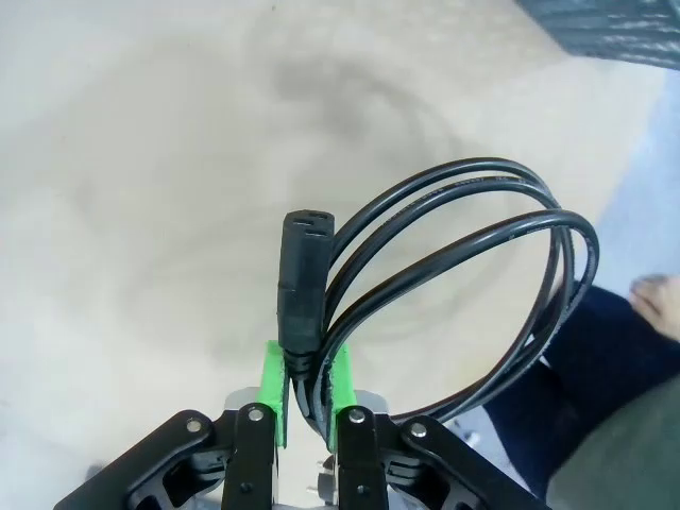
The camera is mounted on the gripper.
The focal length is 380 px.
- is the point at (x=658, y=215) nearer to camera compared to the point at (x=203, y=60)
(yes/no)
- No
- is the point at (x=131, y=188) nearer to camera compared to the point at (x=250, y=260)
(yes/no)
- Yes
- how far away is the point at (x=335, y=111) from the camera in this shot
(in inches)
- 8.4 inches from the camera.
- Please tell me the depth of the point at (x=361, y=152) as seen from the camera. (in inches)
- The depth is 8.9 inches.
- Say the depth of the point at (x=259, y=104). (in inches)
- 8.1 inches, roughly.
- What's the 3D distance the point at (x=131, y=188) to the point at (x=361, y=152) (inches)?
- Around 5.6 inches.
